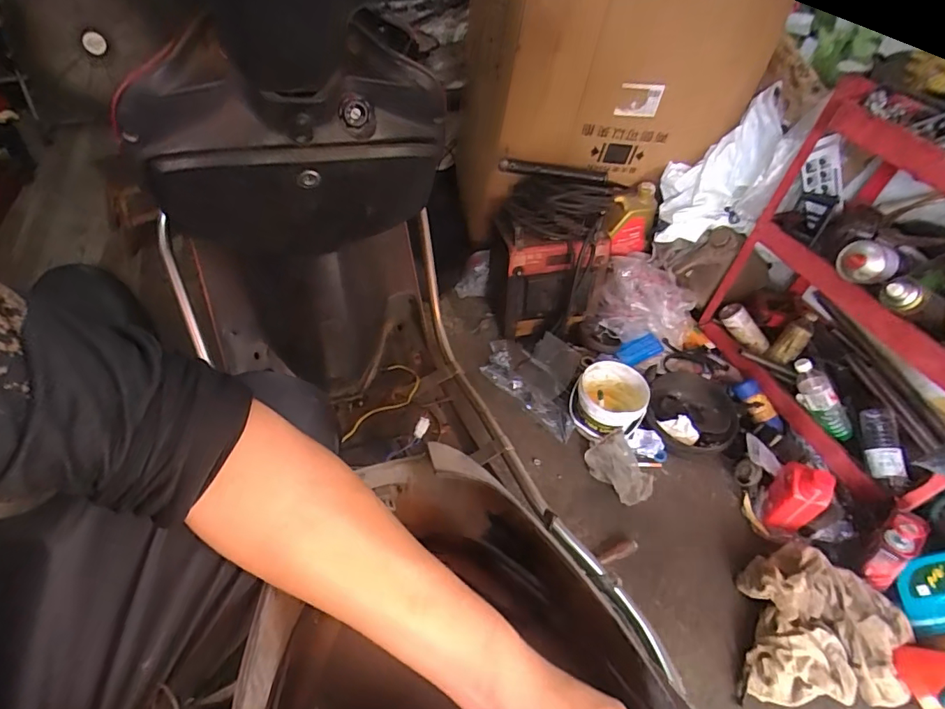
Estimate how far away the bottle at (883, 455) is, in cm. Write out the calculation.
Edge pixels: (873, 408), (893, 491)
Real span ≈ 19.2 cm
Span in the image = sqrt((893 - 873)^2 + (491 - 408)^2) = 85 px
Focal length ≈ 500 px
Depth = focal length * real span / span in the image = 500 * 19.2 / 85 = 112.9 cm
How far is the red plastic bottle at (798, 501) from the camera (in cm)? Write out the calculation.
Edge pixels: (764, 497), (834, 497)
Real span ≈ 15.1 cm
Span in the image = 834 - 764 = 70 px
Depth = focal length * real span / span in the image = 500 * 15.1 / 70 = 107.9 cm
